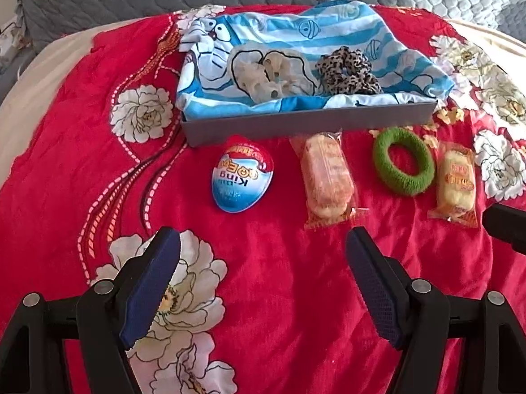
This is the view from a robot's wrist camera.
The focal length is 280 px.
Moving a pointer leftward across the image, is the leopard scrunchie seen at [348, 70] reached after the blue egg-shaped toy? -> no
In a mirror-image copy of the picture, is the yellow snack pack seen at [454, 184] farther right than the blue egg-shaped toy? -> no
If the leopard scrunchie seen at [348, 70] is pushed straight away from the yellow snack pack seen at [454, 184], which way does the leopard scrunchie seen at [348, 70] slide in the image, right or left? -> left
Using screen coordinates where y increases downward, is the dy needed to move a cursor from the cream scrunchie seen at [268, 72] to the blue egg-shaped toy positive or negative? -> positive
